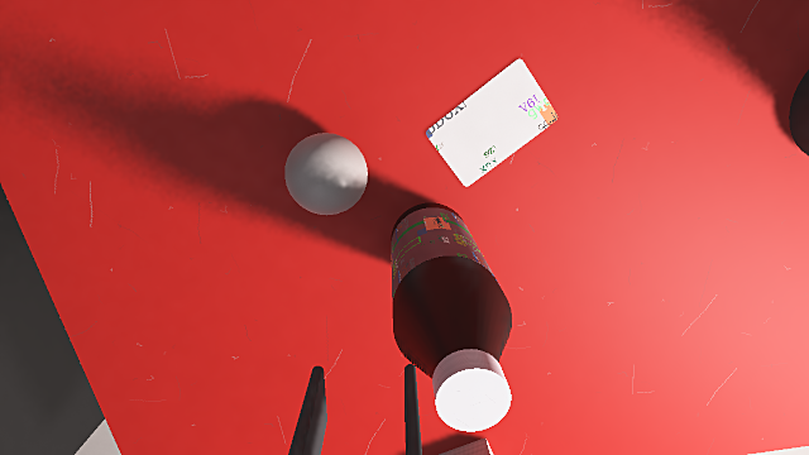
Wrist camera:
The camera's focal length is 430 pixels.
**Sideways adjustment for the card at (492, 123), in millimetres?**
right: 82 millimetres

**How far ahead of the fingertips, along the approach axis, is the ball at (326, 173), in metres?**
0.161 metres

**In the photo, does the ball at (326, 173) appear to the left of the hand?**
yes

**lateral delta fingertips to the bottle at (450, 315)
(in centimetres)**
right: 3.4 centimetres

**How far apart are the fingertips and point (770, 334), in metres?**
0.430 metres

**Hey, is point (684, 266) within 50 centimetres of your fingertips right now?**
yes

